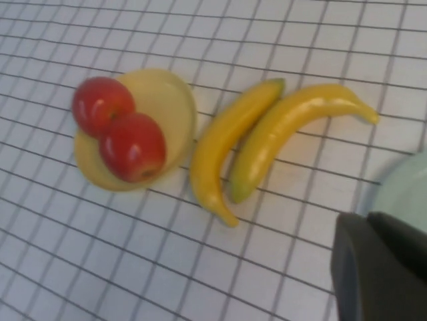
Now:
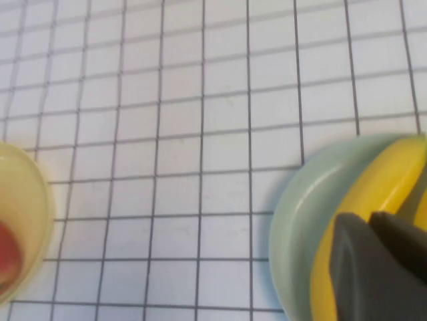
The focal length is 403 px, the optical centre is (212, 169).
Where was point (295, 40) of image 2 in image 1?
out of view
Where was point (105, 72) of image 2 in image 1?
[263, 37]
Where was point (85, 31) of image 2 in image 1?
[255, 1]
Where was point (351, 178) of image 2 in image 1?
out of view
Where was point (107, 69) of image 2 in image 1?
[266, 35]
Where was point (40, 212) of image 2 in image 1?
[184, 132]
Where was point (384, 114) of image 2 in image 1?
out of view
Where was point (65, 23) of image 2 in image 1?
out of view
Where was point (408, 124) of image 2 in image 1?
out of view
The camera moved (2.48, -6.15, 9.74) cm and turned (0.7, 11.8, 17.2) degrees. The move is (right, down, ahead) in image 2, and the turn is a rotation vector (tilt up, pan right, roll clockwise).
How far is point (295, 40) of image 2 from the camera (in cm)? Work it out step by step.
Match in image 1: out of view, so can't triangulate
Estimated depth ~ 42.3 cm
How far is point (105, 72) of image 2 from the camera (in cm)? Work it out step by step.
Match in image 1: (263, 37)
Lens distortion: small
Corrected for the turn = (263, 37) rotated by (-0.7, -11.8, -17.2) degrees = (140, 45)
Disparity in x = 140 - 105 = 35 px
Pixels from centre = 140 - 212 = -72 px
Depth = (focal length * move right - pixels from centre * move ahead) / disparity = (403 * 2.48 - (-72) * 9.74) / 35 = (999.44 - (-701.28)) / 35 = 1700.72 / 35 = 48.6 cm
